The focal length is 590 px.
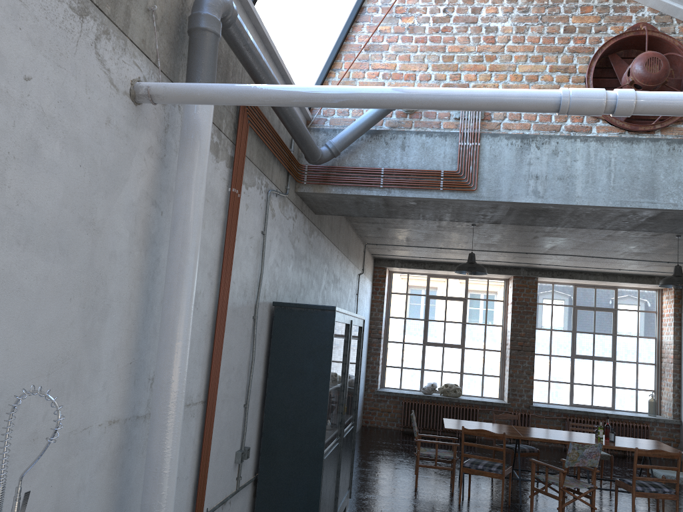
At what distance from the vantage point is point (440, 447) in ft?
38.5

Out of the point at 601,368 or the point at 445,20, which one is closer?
the point at 445,20

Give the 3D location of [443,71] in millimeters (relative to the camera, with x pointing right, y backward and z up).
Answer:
(1029, -5947, 1861)

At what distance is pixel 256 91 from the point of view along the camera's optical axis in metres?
2.62

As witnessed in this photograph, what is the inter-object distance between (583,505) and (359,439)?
186 inches

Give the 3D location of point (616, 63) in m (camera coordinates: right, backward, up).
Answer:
(2.70, -5.81, 1.89)

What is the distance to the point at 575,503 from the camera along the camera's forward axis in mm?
8246

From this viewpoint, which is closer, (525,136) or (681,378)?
(525,136)

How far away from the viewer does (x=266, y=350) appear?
524 centimetres

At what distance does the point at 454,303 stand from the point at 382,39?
9342mm

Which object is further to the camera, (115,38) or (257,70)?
(257,70)

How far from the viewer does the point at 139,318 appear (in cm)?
292

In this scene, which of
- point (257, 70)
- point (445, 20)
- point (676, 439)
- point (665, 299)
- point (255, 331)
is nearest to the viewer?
point (257, 70)

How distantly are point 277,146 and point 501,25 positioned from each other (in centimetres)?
269

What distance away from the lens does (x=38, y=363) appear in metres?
2.19

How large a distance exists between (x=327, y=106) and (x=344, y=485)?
16.8 ft

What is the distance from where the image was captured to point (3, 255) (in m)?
1.97

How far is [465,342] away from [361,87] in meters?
12.4

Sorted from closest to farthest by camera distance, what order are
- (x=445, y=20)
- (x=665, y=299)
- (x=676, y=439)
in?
(x=445, y=20), (x=676, y=439), (x=665, y=299)

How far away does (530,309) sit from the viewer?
1344cm

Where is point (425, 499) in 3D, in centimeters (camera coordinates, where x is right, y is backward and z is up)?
(111, -779, -320)

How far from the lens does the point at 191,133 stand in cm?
290

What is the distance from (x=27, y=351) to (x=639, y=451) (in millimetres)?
7249
